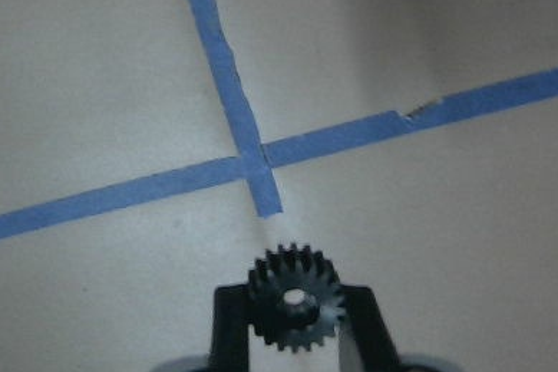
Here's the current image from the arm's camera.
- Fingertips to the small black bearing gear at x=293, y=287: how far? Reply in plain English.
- The straight-line distance between the gripper tips and the small black bearing gear at x=293, y=287 is 1.8 centimetres.
